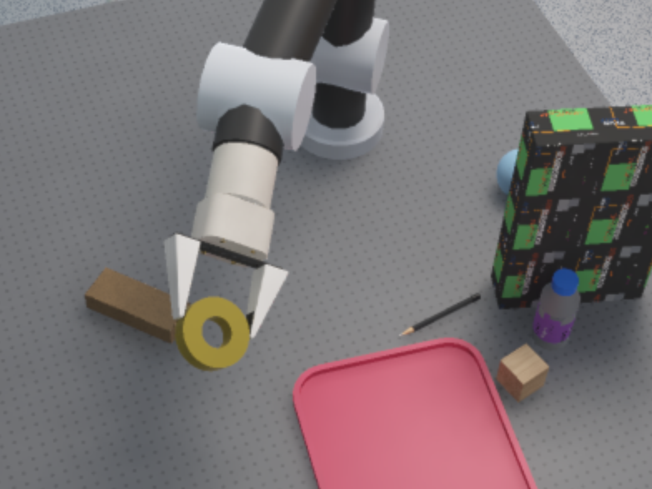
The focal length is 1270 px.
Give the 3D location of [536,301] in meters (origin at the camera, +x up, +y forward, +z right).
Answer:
(-0.070, 1.546, 0.258)

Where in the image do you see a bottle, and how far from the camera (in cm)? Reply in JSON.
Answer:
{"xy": [556, 311], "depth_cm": 145.6}

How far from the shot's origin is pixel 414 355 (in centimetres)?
150.2

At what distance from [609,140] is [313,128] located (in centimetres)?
47.6

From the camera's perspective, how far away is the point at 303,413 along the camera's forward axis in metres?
1.438

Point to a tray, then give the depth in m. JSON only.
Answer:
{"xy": [423, 479], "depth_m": 1.399}

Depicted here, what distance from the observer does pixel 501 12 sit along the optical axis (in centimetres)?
189.7

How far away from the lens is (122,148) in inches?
66.81

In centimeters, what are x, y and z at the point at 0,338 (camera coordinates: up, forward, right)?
(-10.8, 150.5, -37.3)

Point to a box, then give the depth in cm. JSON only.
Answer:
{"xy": [132, 305], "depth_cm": 150.6}

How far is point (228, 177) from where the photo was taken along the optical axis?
129.2 cm

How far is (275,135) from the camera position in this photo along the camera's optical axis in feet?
4.335

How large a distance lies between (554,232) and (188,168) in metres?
0.507

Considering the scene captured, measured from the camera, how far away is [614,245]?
58.02 inches

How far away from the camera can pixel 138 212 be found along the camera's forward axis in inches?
64.19

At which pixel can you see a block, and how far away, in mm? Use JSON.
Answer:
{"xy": [523, 373], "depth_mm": 1446}
